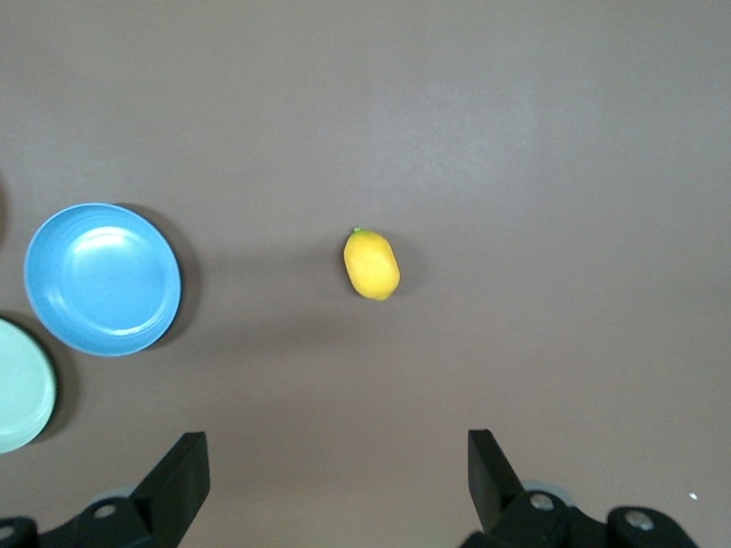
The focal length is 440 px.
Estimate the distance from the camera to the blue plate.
58 centimetres
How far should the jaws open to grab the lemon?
6 centimetres
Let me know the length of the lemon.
9 centimetres
